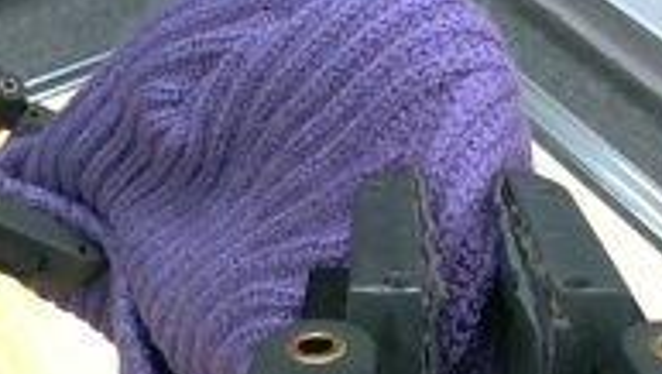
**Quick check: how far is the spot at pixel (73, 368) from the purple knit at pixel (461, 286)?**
0.361 m

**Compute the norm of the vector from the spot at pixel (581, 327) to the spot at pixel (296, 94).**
0.077 m

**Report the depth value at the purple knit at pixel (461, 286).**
0.097 m

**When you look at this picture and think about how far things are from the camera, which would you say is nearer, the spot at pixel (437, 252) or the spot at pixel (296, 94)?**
The spot at pixel (437, 252)

